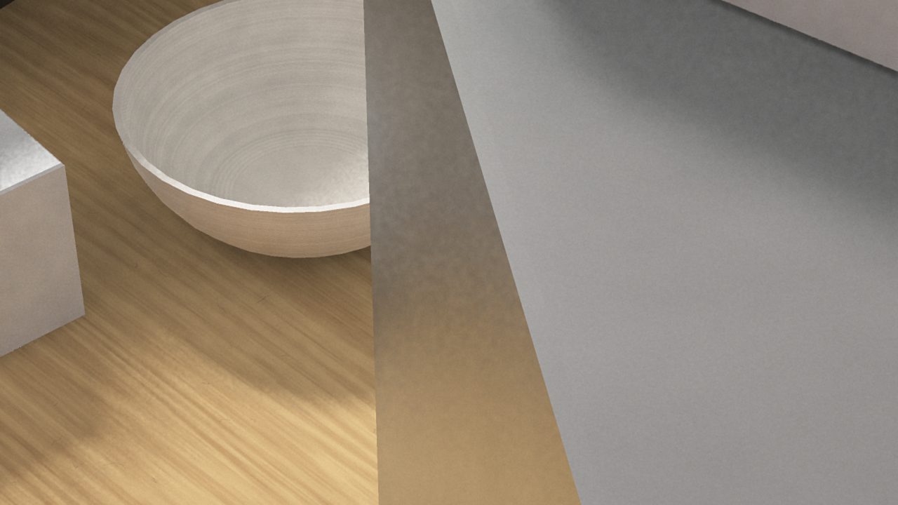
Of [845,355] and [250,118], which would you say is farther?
[250,118]

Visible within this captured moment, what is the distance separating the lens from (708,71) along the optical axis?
0.453 meters

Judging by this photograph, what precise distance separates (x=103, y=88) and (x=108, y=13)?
0.057 m

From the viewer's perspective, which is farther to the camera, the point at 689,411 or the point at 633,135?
the point at 633,135

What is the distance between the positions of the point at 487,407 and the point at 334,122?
1.700 feet

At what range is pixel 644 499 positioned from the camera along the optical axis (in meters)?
0.364

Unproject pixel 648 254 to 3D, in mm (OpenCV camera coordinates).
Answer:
(35, 0, 410)

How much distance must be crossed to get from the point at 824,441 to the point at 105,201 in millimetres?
600

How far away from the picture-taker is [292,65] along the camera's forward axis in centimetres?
96.7

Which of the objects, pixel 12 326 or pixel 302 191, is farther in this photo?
pixel 302 191

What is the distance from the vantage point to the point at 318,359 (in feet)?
2.839

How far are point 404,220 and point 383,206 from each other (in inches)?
1.81

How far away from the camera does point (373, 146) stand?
618 millimetres

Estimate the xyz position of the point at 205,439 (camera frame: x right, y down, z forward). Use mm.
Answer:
(-88, 67, 833)

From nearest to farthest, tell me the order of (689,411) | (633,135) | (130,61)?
(689,411) → (633,135) → (130,61)

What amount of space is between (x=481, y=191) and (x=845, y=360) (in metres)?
0.080

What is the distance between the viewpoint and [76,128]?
975mm

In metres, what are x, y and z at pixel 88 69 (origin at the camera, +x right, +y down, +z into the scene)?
(-0.157, -0.080, 1.007)

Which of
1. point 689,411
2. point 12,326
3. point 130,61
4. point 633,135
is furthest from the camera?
point 130,61

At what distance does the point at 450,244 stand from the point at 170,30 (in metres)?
0.475

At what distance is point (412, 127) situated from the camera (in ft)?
1.727

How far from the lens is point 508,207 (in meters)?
0.420

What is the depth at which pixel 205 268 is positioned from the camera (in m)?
0.905
